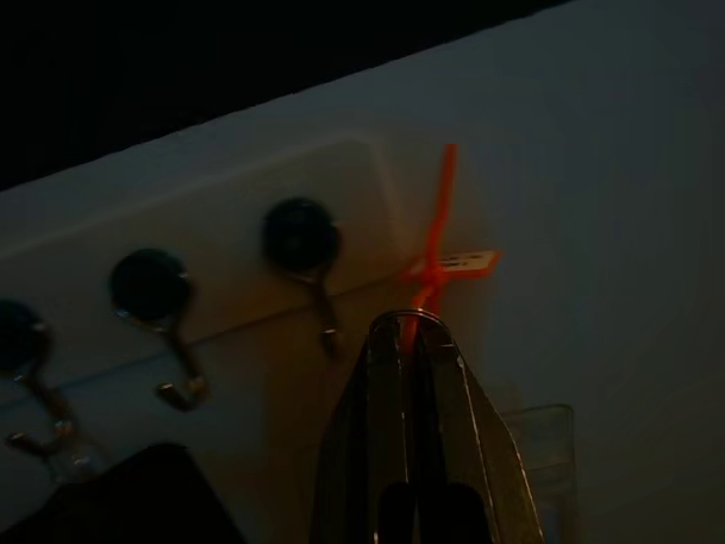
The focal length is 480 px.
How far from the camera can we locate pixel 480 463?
6.7cm

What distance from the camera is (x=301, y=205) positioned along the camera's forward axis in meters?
0.134

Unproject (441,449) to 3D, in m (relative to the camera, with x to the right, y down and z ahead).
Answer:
(0.012, 0.026, 0.069)

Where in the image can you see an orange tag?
(437,274)

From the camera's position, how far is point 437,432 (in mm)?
71

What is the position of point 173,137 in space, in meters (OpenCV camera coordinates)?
(-0.053, -0.038, 0.134)

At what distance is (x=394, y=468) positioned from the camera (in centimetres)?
6.6

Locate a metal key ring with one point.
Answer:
[407,313]

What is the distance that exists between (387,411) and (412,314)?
29 millimetres

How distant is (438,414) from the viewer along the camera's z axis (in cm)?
7.3

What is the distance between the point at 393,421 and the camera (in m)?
0.073

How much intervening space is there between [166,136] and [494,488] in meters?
0.121

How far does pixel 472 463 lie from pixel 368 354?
0.089 ft

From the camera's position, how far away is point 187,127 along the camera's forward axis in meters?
0.134

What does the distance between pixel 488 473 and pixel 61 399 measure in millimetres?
128

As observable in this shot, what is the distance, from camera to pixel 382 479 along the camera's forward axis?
0.065 metres
